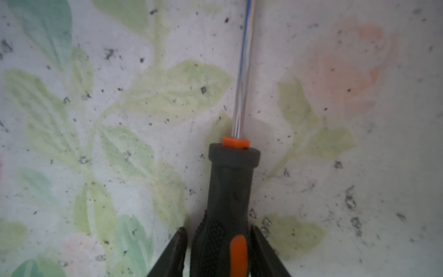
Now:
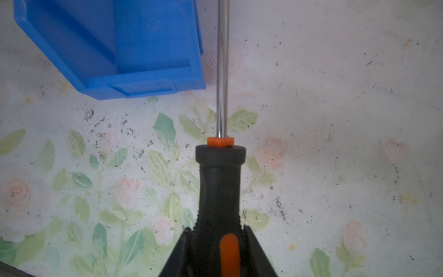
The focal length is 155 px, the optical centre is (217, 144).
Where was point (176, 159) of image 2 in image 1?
[86, 95]
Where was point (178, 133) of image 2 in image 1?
[79, 17]
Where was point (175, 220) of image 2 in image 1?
[105, 241]
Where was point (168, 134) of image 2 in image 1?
[51, 21]
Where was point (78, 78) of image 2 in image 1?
out of view
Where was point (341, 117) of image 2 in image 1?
out of view
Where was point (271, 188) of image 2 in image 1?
[338, 165]
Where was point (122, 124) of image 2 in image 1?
out of view
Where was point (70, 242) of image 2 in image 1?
out of view
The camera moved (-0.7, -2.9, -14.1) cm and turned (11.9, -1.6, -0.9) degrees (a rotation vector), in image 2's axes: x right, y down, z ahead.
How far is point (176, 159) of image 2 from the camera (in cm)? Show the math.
Same point in image 1: (86, 95)
Lens distortion: small
With the camera's turn undone = (86, 95) rotated by (-11.9, 1.6, 0.9) degrees = (99, 128)
Disparity in x = 99 - 176 = -77 px
Pixels from centre = 99 - 217 = -118 px
Depth = (focal length * move right - pixels from centre * move ahead) / disparity = (155 * (-0.7) - (-118) * (-14.1)) / (-77) = (-108.5 - 1663.8) / (-77) = -1772.3 / (-77) = 23.0 cm
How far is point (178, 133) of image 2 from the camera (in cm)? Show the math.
Same point in image 1: (79, 17)
Lens distortion: small, but non-square pixels can throw off triangulation
Depth ≈ 23.1 cm
